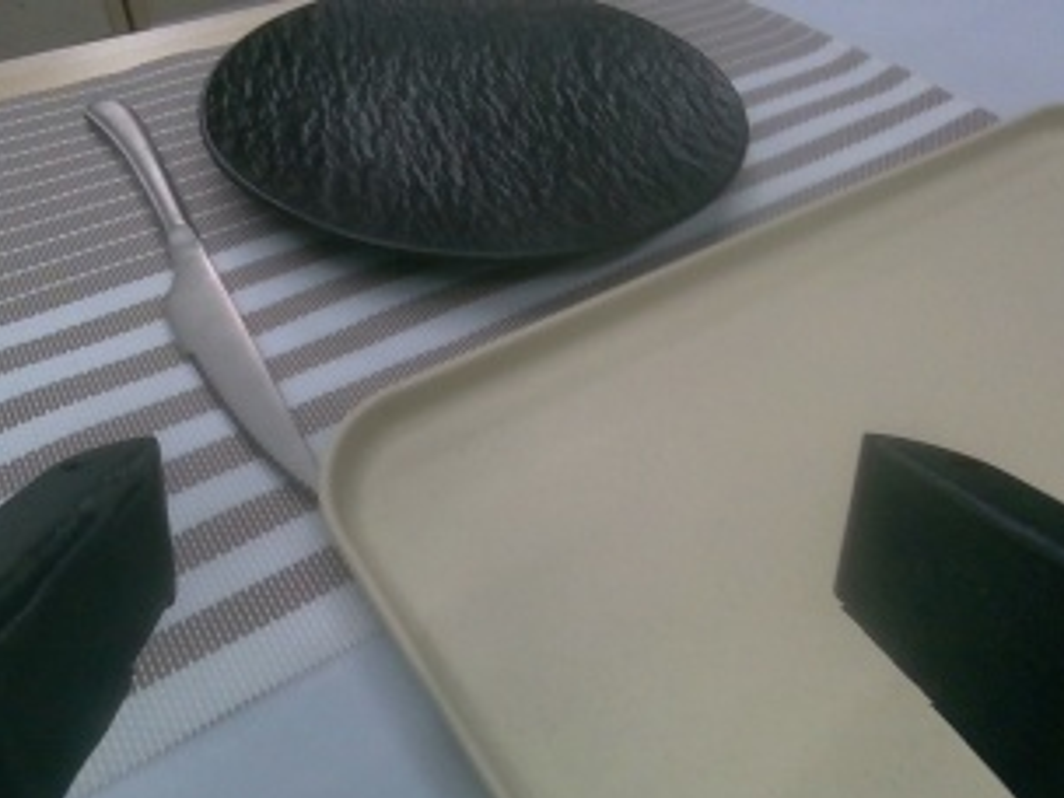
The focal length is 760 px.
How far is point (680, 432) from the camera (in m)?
0.214
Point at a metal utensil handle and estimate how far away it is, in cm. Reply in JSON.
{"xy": [106, 113], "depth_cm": 31.3}
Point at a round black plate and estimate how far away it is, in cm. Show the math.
Pixel: (453, 127)
Edge pixels: (204, 129), (747, 129)
Span in pixels = 747 - 204 = 543 px
Actual span: about 20.1 cm
Distance from the camera = focal length * actual span / span in pixels = 760 * 20.1 / 543 = 28.1 cm
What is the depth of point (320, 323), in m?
0.242
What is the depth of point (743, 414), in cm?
21.9
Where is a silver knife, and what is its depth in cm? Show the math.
Pixel: (211, 334)
Edge pixels: (166, 314), (222, 285)
Span in pixels = sqrt((222 - 166)^2 + (314 - 285)^2) = 63 px
Actual span: about 2.0 cm
Distance from the camera = focal length * actual span / span in pixels = 760 * 2.0 / 63 = 24.1 cm
